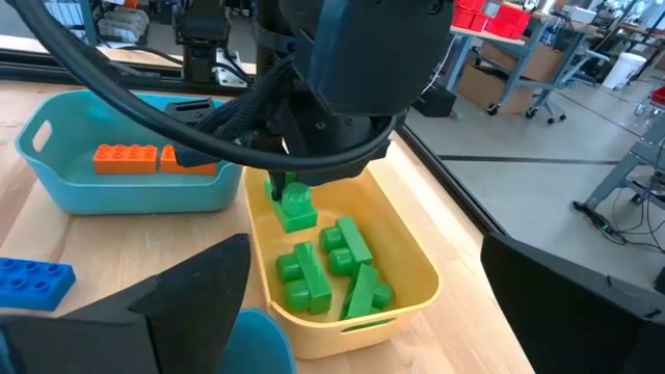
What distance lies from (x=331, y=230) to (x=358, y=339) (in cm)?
12.7

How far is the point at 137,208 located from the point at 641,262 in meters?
2.635

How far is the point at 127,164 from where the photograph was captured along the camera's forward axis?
38.2cm

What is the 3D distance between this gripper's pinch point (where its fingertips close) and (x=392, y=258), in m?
0.228

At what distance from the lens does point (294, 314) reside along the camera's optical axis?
0.976 feet

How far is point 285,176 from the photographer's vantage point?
0.280 meters

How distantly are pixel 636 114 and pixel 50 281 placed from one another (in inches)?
234.84

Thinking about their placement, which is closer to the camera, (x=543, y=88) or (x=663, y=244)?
(x=663, y=244)

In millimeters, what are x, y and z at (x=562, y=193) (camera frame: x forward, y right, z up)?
(2432, 1675, -44)

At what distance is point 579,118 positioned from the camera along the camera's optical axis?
4057 millimetres

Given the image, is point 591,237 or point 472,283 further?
point 591,237

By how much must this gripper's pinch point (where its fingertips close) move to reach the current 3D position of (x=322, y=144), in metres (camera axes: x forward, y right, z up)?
(0.080, -0.017, 0.043)

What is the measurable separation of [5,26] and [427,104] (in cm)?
319.8

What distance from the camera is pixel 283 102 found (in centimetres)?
20.5

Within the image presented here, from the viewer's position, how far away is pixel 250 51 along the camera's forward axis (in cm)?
331.8

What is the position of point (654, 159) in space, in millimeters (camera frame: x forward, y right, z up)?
(2021, 1953, 173)

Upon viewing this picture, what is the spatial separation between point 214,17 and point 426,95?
2723 mm

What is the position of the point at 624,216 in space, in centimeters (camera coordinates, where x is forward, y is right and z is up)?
(231.1, 203.2, -20.2)

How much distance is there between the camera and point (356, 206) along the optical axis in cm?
38.9

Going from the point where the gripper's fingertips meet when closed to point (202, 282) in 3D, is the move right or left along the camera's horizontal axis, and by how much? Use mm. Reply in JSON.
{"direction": "left", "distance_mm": 40}

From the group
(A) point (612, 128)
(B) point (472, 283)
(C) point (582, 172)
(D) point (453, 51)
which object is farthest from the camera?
(A) point (612, 128)

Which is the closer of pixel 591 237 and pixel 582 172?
pixel 591 237

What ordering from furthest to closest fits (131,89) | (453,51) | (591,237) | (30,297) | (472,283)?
1. (453,51)
2. (591,237)
3. (131,89)
4. (472,283)
5. (30,297)

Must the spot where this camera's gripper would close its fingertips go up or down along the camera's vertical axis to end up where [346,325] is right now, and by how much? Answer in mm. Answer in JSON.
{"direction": "down", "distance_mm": 76}

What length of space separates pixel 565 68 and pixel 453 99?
137.5cm

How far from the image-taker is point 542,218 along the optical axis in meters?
2.109

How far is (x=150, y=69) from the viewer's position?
58.4 centimetres
